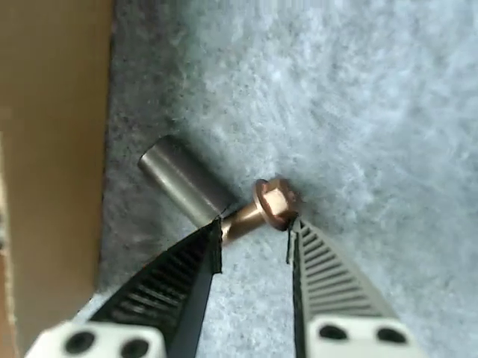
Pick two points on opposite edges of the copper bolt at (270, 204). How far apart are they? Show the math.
Real size ≈ 2.7 cm
Opposite edges: (230, 214), (297, 199)
Size in pixels = √((297 − 230)² + (214 − 199)²) = 69 px
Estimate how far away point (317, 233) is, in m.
0.118
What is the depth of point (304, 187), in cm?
12.5
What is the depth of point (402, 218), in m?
0.120
